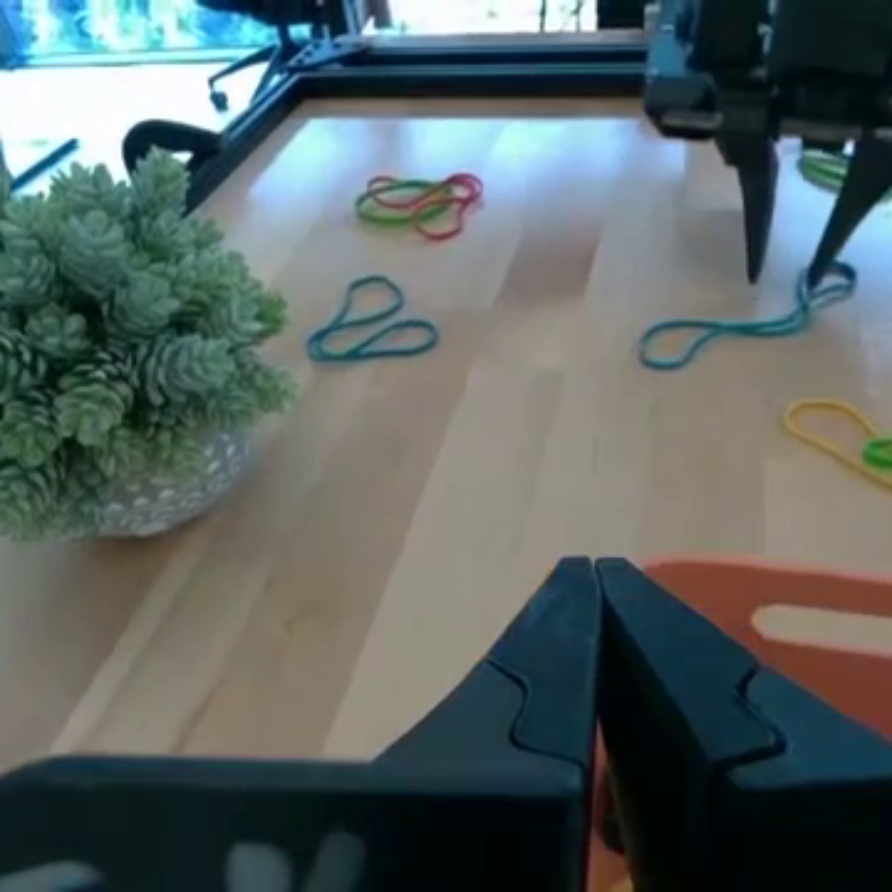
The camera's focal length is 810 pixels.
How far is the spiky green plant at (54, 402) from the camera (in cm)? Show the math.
Actual span: about 12.4 cm
Endpoints: (51, 535), (61, 175)
Span in pixels = sqrt((61 - 51)^2 + (535 - 175)^2) = 360 px
Depth = focal length * actual span / span in pixels = 810 * 12.4 / 360 = 27.9 cm
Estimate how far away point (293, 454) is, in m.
0.37
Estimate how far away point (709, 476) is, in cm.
33.9
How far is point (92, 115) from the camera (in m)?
3.10
